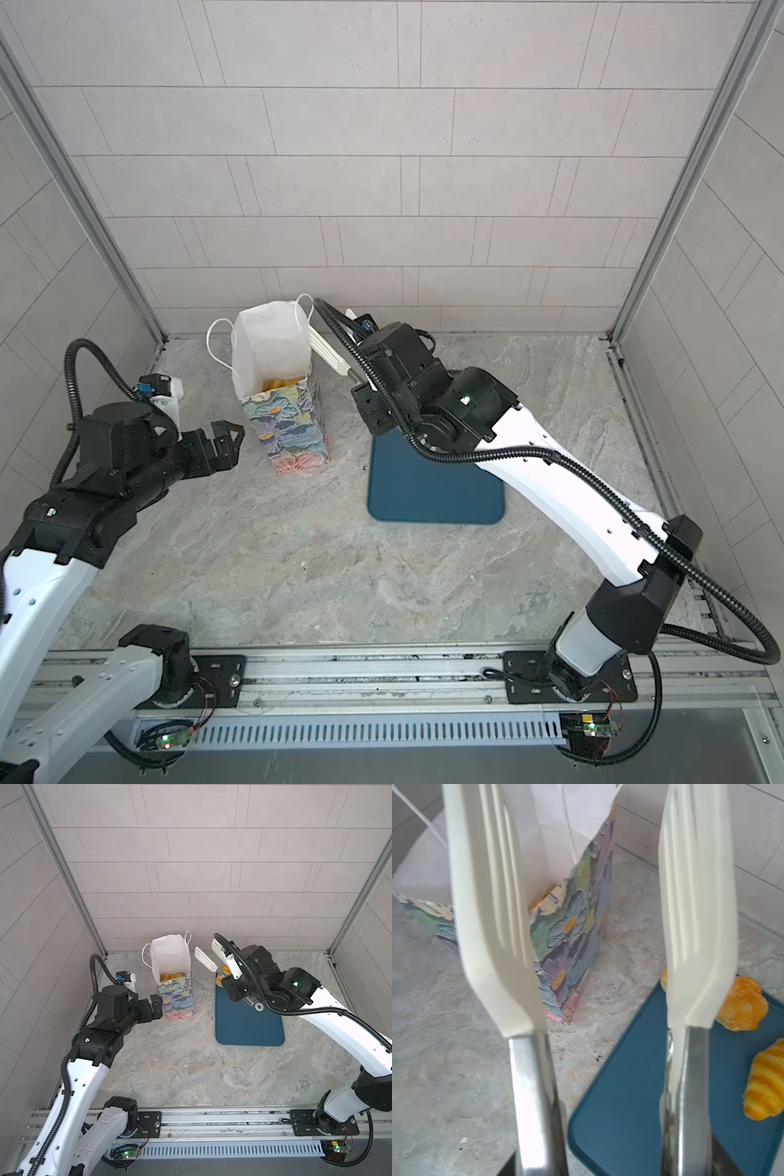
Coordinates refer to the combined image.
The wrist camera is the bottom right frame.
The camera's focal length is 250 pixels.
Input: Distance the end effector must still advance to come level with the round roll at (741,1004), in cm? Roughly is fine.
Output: 28
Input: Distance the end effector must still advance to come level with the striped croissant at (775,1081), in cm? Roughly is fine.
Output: 21
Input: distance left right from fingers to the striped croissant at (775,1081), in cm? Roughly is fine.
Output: right 24
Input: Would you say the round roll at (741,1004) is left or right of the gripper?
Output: right
